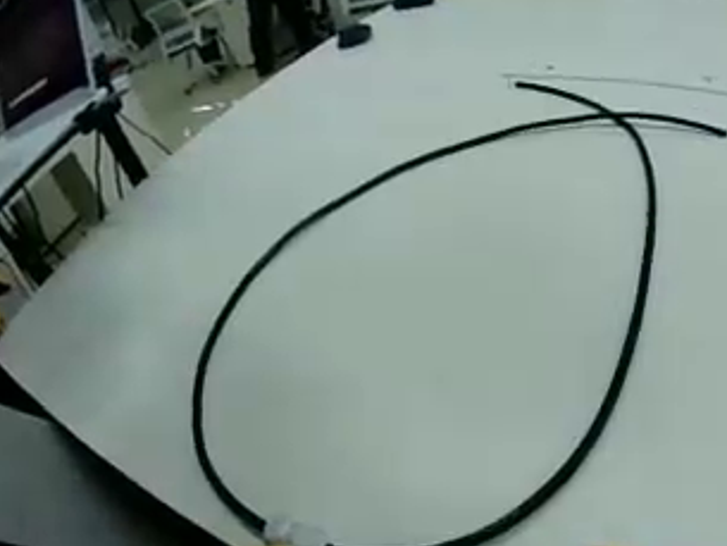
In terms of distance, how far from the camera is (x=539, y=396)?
0.246 meters

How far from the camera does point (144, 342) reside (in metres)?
0.399

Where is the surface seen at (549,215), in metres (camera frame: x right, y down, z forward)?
(0.135, -0.045, 0.353)

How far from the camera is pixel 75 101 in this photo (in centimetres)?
59.2

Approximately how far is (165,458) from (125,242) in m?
0.349

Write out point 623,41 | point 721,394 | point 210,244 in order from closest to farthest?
point 721,394 < point 210,244 < point 623,41

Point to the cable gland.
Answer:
(284,532)

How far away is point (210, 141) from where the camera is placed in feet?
2.335

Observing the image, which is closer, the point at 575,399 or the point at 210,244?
the point at 575,399

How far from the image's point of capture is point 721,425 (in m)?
0.195

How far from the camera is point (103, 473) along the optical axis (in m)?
0.320

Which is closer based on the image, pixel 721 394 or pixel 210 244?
pixel 721 394

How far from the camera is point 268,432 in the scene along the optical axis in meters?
0.288

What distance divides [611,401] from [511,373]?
5.8 cm

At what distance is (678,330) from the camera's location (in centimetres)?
24.5

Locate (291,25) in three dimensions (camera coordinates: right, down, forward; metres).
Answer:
(-0.615, -1.926, 3.568)

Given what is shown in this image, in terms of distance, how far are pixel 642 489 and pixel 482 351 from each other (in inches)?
4.75

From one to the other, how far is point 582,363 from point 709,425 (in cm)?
7.8
